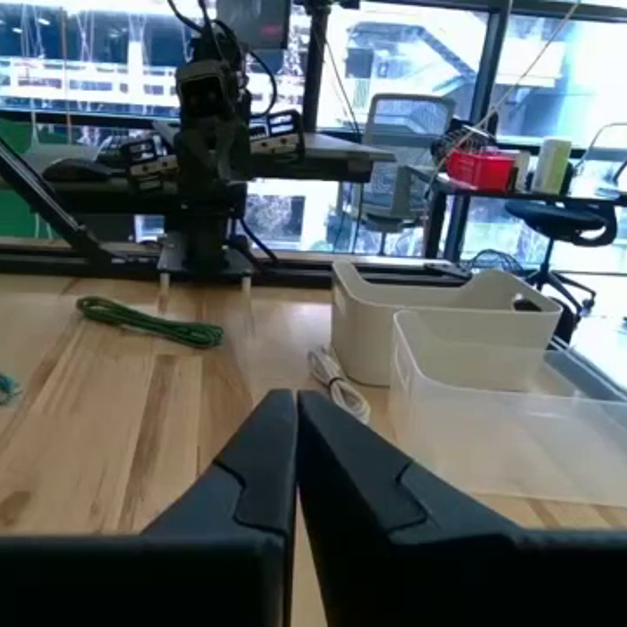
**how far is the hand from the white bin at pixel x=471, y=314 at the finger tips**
Approx. 16.4 in

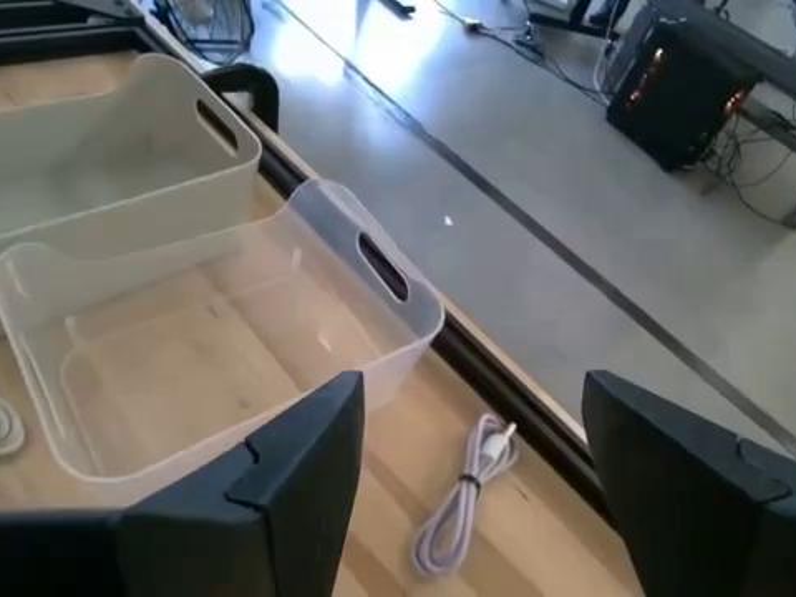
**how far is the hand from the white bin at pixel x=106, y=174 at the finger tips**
Approx. 16.0 in

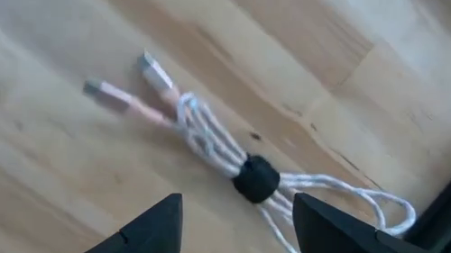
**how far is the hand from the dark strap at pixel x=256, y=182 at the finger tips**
Approx. 1.8 in

